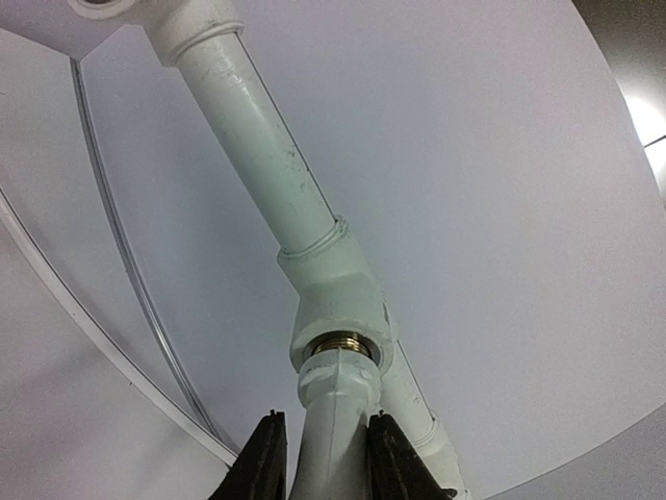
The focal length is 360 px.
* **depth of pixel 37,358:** 32.1 cm
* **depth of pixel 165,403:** 48.8 cm
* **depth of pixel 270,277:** 56.6 cm
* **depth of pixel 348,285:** 13.8 cm
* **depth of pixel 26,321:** 32.5 cm
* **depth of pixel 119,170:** 59.6 cm
